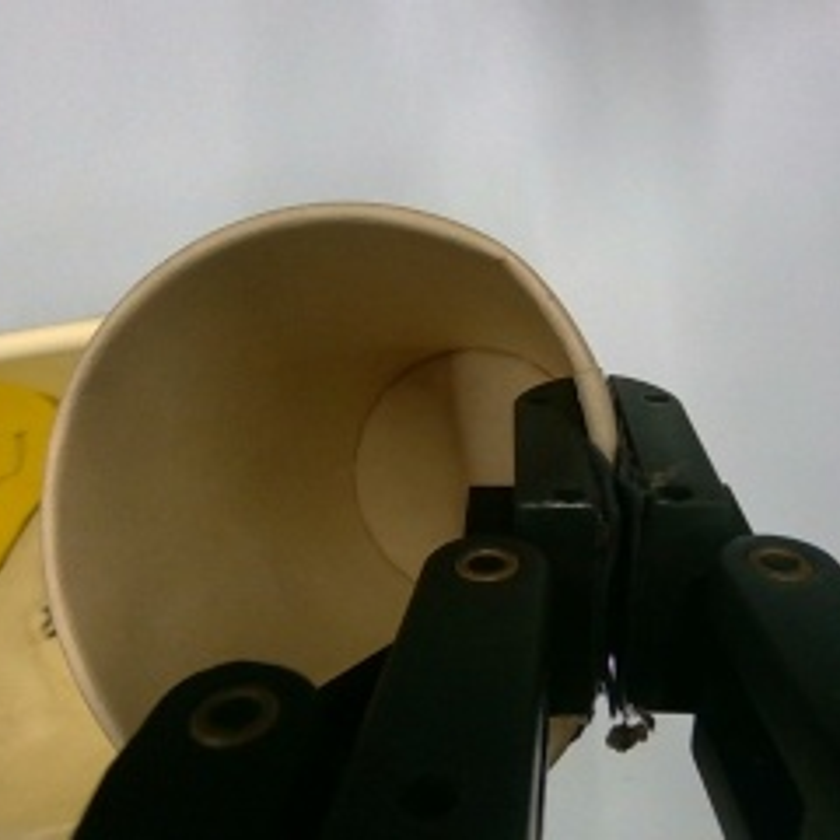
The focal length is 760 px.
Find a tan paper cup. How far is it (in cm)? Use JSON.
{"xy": [250, 474], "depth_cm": 14.7}
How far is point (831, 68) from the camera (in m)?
0.33
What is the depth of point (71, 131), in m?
0.40
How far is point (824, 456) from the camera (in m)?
0.32
